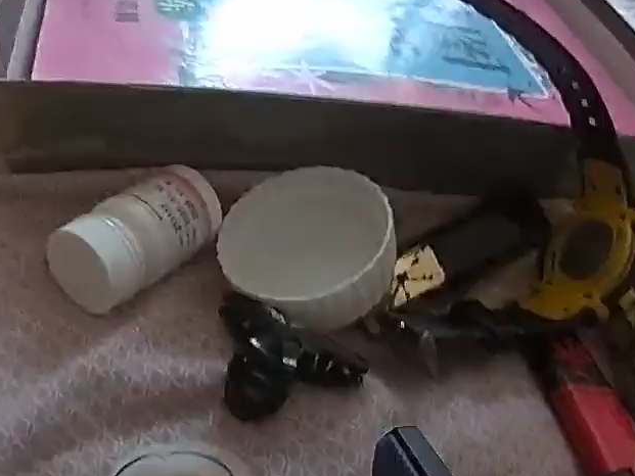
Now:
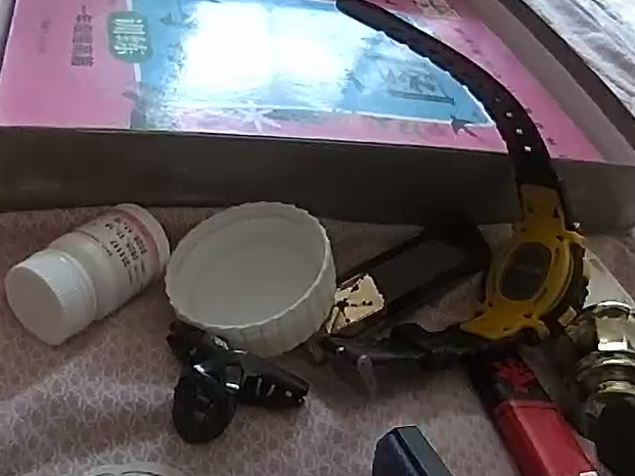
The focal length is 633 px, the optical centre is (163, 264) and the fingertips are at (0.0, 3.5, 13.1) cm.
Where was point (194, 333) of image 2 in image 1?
[249, 304]
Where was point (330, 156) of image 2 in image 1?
[387, 121]
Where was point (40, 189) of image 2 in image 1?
[85, 149]
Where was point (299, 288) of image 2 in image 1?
[360, 259]
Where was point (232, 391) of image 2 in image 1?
[289, 368]
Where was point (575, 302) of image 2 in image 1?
out of view
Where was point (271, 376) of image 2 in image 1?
[328, 352]
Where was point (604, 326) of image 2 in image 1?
out of view
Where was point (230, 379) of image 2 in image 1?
[287, 354]
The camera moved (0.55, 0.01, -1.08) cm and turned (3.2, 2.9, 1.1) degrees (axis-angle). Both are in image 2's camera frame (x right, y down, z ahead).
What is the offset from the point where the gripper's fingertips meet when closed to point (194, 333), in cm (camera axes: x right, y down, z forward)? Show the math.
Same point in image 1: (249, 304)
Lens distortion: small
Without the rotation = (249, 304) rotated by (-3.2, -2.9, -1.1) degrees = (218, 338)
Disparity in x = 218 − 194 = 24 px
Pixels from centre = 218 − 163 = 55 px
Depth = (focal length × move right − pixels from centre × move ahead) / disparity = (633 × 0.55 − 55 × (-1.08)) / 24 = (348.15 − (-59.4)) / 24 = 407.55 / 24 = 17.0 cm
Right of the camera = (x − centre x) × depth / focal length = (194 − 163) × 17.0 / 633 = 0.8 cm
Down from the camera = (y − centre y) × depth / focal length = (333 − 264) × 17.0 / 633 = 1.9 cm
Offset = (right, down, depth) − fingertips = (0.8, 1.9, 17.0) − (0.0, 3.5, 13.1) = (0.8, -1.6, 3.9) cm
Would the fingertips close on that exact spot? no
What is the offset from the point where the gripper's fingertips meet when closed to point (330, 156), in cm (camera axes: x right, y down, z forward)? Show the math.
Same point in image 1: (387, 121)
Lens distortion: too large to triangulate
Depth ≈ 19.5 cm
Right of the camera ≈ 5.3 cm
Down from the camera ≈ -3.4 cm
Offset = (right, down, depth) − fingertips = (5.3, -3.4, 19.5) − (0.0, 3.5, 13.1) = (5.3, -6.9, 6.4) cm
Would the fingertips close on that exact spot? no
